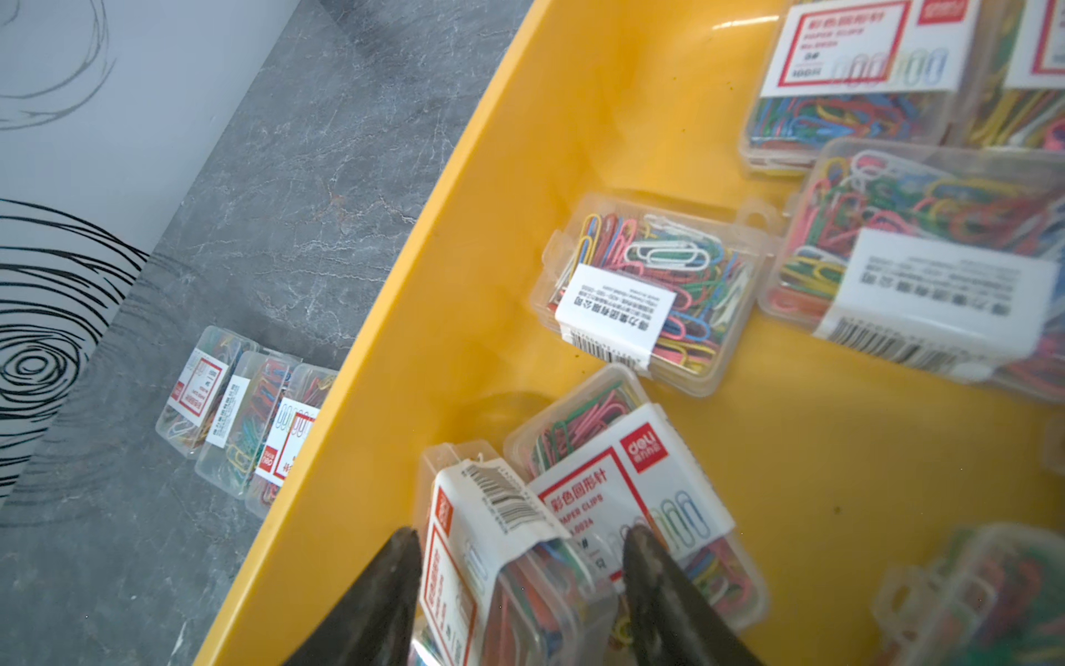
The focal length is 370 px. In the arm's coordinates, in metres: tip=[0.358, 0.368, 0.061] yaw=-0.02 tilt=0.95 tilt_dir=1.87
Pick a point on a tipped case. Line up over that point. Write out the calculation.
Tipped case: pixel (496, 554)
Where the gripper would land: (523, 544)
Error right in the image ≈ -0.005 m
Error up in the image ≈ -0.002 m
Image right, in the arm's axes = (cos(yaw), sin(yaw)) = (cos(-0.02), sin(-0.02)) = (1.000, -0.020)
Image up, in the arm's axes = (-sin(yaw), cos(yaw)) = (0.020, 1.000)
Move = error right × image right + error up × image up = -0.005 × (1.000, -0.020) + (-0.002) × (0.020, 1.000) = (-0.005, -0.002) m
Goal = tip + move = (0.358, 0.368) + (-0.005, -0.002) = (0.353, 0.366) m
Distance to move = √((-0.005)² + (-0.002)²) = 0.005 m
Lined up before moving (within 0.02 m)? 0.005 < 0.02, so yes
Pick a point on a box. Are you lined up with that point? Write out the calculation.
Box: pixel (652, 294)
Where the gripper would land: (523, 544)
Error right in the image ≈ 0.039 m
Error up in the image ≈ 0.067 m
Image right, in the arm's axes = (cos(yaw), sin(yaw)) = (cos(-0.02), sin(-0.02)) = (1.000, -0.020)
Image up, in the arm's axes = (-sin(yaw), cos(yaw)) = (0.020, 1.000)
Move = error right × image right + error up × image up = 0.039 × (1.000, -0.020) + 0.067 × (0.020, 1.000) = (0.040, 0.066) m
Goal = tip + move = (0.358, 0.368) + (0.040, 0.066) = (0.398, 0.434) m
Distance to move = √(0.040² + 0.066²) = 0.077 m
Lined up (within 0.02 m)? 0.077 ≥ 0.02, so no
